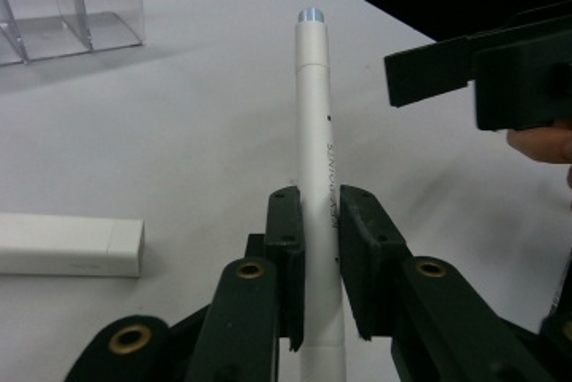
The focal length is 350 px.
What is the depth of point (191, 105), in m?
0.24
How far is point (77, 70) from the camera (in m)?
0.24
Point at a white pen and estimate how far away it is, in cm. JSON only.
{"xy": [321, 350], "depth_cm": 8.1}
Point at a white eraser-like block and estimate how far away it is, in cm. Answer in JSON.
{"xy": [7, 242], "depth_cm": 13.0}
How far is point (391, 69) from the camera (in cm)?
15.9
